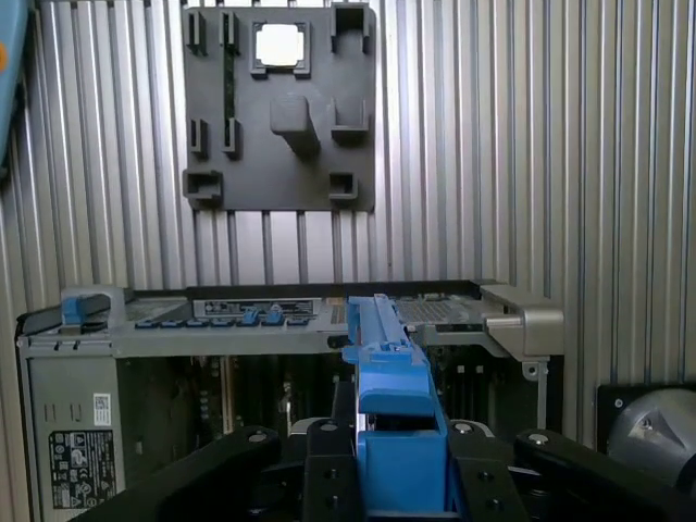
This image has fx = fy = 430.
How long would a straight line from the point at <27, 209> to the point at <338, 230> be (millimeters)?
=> About 350 mm.
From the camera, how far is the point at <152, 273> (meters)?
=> About 0.485 m.
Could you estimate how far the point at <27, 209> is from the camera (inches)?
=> 18.8 in from the camera.
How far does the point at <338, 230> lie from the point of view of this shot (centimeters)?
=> Estimated at 48.8 cm.
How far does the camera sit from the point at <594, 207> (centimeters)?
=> It's roughly 48.9 cm from the lens.
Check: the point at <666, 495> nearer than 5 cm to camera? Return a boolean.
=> False
